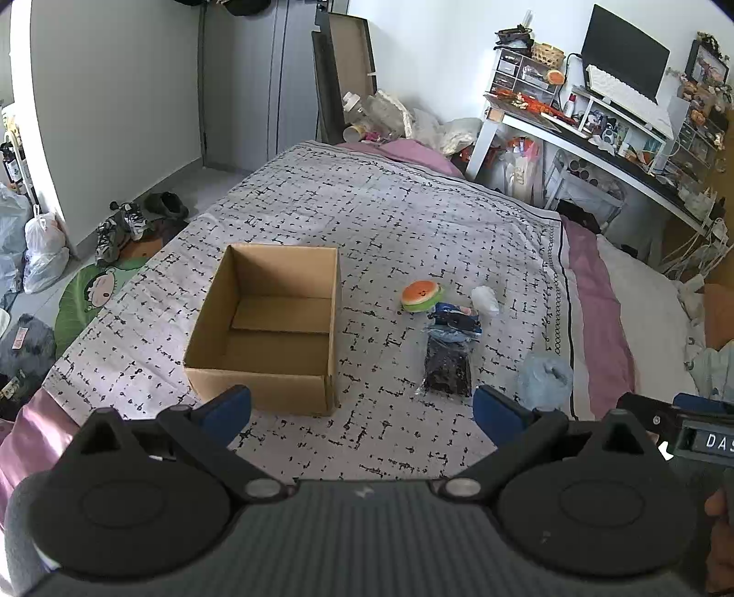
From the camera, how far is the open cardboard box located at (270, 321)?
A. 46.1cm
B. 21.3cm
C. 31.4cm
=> A.
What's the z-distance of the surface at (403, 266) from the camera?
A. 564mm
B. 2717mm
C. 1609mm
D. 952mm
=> A.
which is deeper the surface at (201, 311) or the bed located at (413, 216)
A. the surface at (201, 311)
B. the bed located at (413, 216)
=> B.
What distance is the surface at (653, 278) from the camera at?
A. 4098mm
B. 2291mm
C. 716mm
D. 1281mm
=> C.
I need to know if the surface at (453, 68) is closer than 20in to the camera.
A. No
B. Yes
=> A.
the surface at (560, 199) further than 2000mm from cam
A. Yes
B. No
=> B.
